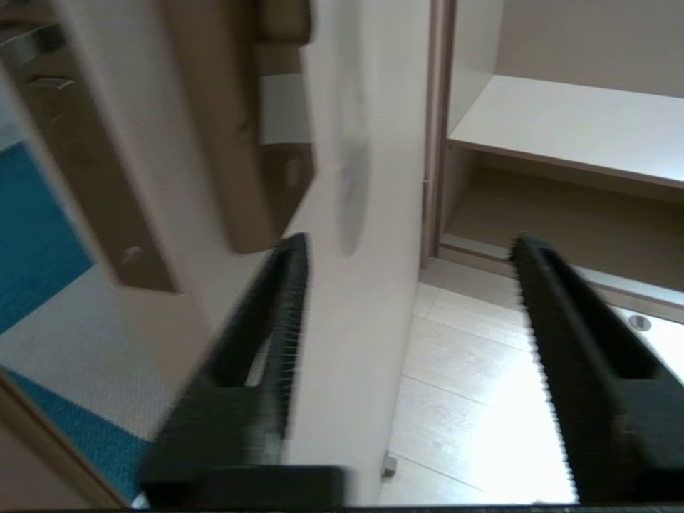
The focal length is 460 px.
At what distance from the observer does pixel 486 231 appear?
4.487ft

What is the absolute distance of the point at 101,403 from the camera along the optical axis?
1313 millimetres

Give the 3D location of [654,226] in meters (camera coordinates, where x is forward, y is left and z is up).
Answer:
(1.374, -0.965, 0.094)

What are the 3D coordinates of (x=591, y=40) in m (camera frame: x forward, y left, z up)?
(1.274, -0.707, 0.613)

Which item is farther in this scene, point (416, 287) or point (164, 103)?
point (416, 287)

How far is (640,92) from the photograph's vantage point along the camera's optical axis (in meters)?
1.30

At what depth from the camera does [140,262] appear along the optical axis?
178 mm

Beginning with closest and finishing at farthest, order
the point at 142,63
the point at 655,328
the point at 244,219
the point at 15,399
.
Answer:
1. the point at 142,63
2. the point at 244,219
3. the point at 15,399
4. the point at 655,328

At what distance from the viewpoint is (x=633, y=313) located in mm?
1191

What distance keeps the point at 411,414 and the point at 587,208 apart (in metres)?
0.91

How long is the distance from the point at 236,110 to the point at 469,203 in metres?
1.38

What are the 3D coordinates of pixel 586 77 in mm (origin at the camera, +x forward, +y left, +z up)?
(1338, -726, 533)

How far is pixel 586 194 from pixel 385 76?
118.3 cm

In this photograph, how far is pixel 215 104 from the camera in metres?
0.17

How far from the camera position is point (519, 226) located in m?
1.38

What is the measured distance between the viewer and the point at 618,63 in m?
1.28

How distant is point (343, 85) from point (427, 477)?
0.81 metres

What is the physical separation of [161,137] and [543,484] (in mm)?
1001

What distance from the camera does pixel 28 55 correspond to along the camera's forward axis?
13.0cm

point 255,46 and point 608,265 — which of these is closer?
point 255,46

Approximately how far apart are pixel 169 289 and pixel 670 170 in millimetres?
1172

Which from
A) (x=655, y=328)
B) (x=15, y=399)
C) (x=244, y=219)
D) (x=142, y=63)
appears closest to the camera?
(x=142, y=63)

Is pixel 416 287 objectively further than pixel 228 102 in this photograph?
Yes
